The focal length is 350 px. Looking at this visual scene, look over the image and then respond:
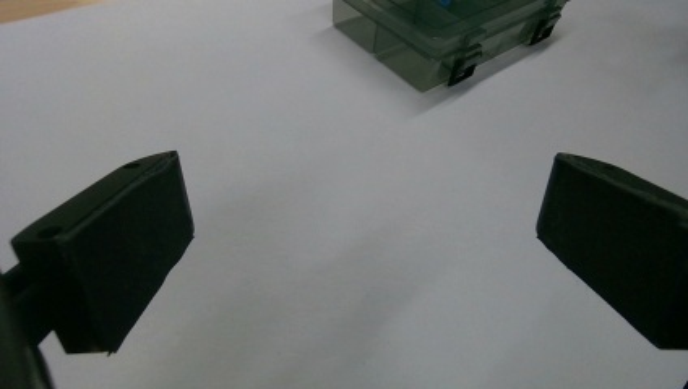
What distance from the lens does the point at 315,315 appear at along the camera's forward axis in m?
0.173

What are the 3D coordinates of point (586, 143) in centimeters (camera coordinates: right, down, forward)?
(18.5, -3.8, 26.4)

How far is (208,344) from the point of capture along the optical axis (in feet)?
0.530

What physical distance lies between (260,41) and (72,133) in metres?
0.166

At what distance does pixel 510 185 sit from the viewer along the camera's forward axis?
0.233 m

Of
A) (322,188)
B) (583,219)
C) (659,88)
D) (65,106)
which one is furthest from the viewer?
(659,88)

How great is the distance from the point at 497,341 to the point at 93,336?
17.1cm

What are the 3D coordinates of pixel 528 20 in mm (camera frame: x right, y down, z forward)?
(162, -152, 304)

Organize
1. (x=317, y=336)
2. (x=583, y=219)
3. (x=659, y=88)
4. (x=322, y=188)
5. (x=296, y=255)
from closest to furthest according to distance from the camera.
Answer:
(x=583, y=219), (x=317, y=336), (x=296, y=255), (x=322, y=188), (x=659, y=88)

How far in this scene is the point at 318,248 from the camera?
0.639 ft

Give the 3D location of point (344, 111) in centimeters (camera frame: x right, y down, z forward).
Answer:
(0.2, -6.3, 26.7)

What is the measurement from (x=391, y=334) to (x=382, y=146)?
12.7 cm

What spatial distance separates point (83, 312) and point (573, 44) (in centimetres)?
43.7

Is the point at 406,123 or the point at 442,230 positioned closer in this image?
the point at 442,230

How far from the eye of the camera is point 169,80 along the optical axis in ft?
0.899

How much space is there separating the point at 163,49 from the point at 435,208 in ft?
0.858

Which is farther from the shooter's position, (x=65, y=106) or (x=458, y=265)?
(x=65, y=106)

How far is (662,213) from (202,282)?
0.178m

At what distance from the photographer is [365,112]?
0.877ft

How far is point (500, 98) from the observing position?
0.948 feet

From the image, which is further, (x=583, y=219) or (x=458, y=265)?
(x=458, y=265)

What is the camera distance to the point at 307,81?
28.5 cm

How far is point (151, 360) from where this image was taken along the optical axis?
15.5cm
